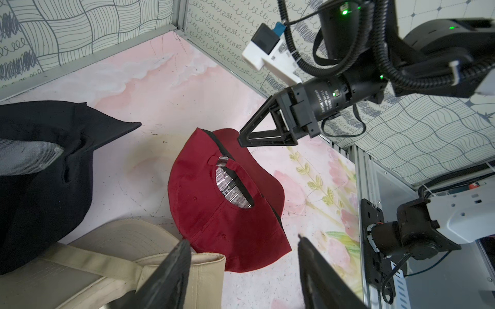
<question>If a box is put right beside the tan cap at x=81, y=275 on its left-hand side in the picture, is it horizontally closer to the red cap at x=229, y=230 than the tan cap at x=81, y=275 is? Answer in JSON.</question>
<answer>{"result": "no"}</answer>
<question>Using only one horizontal arrow key, which one, right or left, walks a crosshair from the tan cap at x=81, y=275 onto the red cap at x=229, y=230? Answer in JSON.</question>
<answer>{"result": "right"}</answer>
